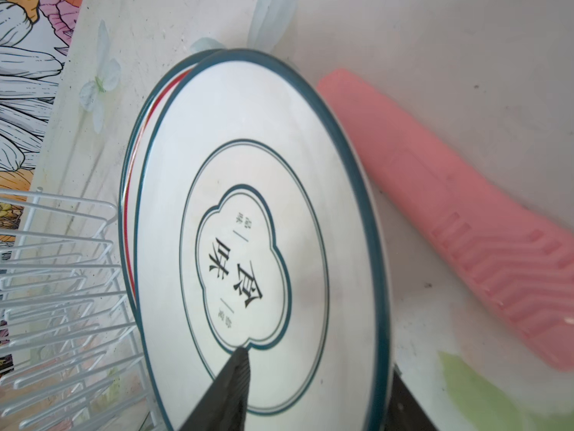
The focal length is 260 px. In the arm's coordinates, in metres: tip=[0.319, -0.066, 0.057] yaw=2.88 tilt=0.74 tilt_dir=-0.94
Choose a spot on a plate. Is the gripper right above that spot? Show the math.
Plate: at (260, 271)
Spot straight below the gripper: (321, 346)
Gap right in the image ≈ -0.038 m
Gap up in the image ≈ 0.022 m
Image right, in the arm's axes = (cos(yaw), sin(yaw)) = (cos(2.88), sin(2.88)) = (-0.966, 0.259)
Image up, in the arm's axes = (-sin(yaw), cos(yaw)) = (-0.259, -0.966)
Move = gap right × image right + gap up × image up = -0.038 × (-0.966, 0.259) + 0.022 × (-0.259, -0.966) = (0.031, -0.031) m
New position = tip + move = (0.319, -0.066) + (0.031, -0.031) = (0.350, -0.097) m
Length of the move = √(0.031² + (-0.031)²) = 0.044 m
Lined up (within 0.02 m)? 0.044 ≥ 0.02, so no
